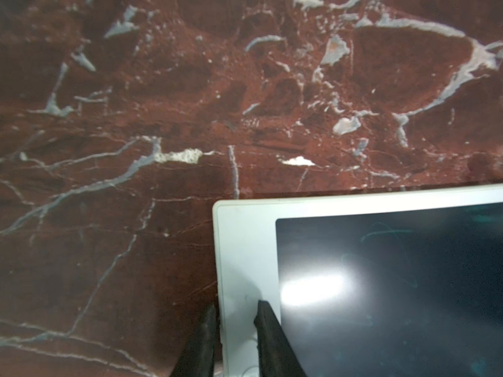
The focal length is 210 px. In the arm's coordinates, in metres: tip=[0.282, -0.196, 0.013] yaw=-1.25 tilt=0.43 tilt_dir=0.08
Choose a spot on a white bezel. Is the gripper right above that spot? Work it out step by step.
White bezel: pixel (248, 263)
Going straight down, the gripper lands at: (235, 309)
Error right in the picture ≈ 0.006 m
Error up in the picture ≈ 0.020 m
Picture right, in the arm's axes = (cos(yaw), sin(yaw)) = (cos(-1.25), sin(-1.25)) = (0.315, -0.949)
Picture up, in the arm's axes = (-sin(yaw), cos(yaw)) = (0.949, 0.315)
Move = error right × picture right + error up × picture up = 0.006 × (0.315, -0.949) + 0.020 × (0.949, 0.315) = (0.021, 0.001) m
Target = tip + move = (0.282, -0.196) + (0.021, 0.001) = (0.303, -0.195) m
Distance to move = √(0.021² + 0.001²) = 0.021 m
Lined up (within 0.02 m)? 0.021 ≥ 0.02, so no
